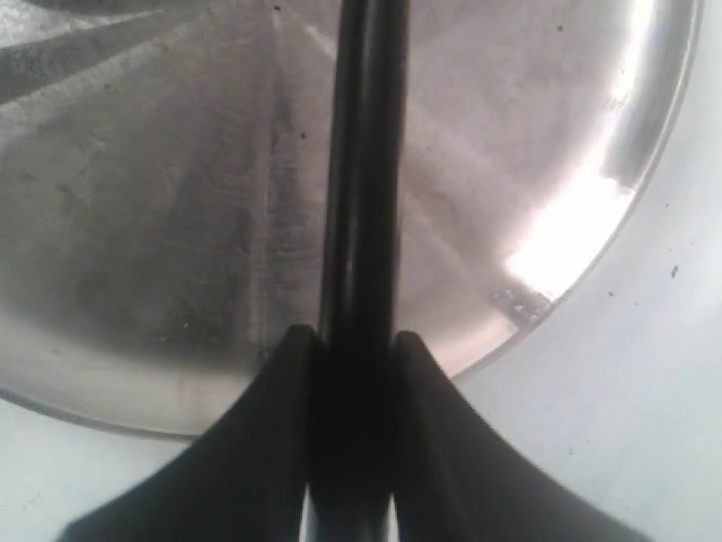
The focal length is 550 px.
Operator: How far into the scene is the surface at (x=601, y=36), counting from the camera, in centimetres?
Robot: 18.2 centimetres
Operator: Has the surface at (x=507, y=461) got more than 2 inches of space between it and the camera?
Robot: yes
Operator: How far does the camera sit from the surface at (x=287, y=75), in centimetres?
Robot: 15.8 centimetres
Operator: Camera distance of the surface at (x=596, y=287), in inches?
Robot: 7.8 inches
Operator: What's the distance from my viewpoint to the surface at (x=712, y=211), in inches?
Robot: 8.1 inches
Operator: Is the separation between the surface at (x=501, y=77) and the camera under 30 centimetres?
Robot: yes
